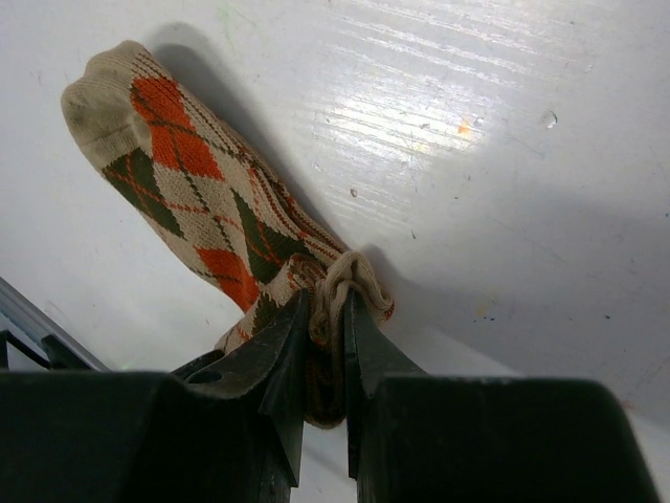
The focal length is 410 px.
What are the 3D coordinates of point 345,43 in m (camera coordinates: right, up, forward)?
(0.001, 0.058, 0.116)

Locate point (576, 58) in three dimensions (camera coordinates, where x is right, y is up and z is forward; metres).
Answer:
(0.050, 0.041, 0.088)

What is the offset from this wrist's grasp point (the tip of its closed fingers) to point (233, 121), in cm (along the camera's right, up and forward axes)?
(-3.6, 6.6, 0.4)

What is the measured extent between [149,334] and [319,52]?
0.25 m

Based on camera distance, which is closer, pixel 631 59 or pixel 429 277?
pixel 631 59

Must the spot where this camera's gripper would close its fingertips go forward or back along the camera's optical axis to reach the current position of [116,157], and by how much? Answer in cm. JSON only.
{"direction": "forward", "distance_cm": 2.4}

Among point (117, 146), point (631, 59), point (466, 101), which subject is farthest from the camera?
point (117, 146)

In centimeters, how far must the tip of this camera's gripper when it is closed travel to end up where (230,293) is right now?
6.2

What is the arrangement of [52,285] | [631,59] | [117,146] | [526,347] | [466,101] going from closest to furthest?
[631,59], [466,101], [526,347], [117,146], [52,285]

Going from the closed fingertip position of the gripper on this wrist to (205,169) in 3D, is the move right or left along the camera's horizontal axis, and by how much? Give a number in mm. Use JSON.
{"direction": "left", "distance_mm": 47}

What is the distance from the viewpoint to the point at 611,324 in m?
0.11

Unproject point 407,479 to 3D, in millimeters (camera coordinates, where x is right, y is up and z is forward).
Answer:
(5, -17, 29)

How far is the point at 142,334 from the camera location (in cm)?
30.1

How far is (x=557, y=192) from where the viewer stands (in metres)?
0.10

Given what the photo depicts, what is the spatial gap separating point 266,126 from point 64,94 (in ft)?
0.28

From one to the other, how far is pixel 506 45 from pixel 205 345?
0.23m

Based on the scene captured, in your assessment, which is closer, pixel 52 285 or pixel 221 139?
pixel 221 139

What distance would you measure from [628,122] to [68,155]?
0.27m

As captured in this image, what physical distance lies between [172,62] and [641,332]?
18.0 centimetres

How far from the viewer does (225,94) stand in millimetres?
150

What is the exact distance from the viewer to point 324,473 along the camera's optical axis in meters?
0.24

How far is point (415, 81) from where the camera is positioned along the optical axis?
110 mm

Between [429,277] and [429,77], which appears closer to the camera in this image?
[429,77]

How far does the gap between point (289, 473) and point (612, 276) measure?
0.09 m

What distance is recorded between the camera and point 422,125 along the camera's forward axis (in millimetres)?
114

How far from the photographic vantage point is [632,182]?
9.2cm

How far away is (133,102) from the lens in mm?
150
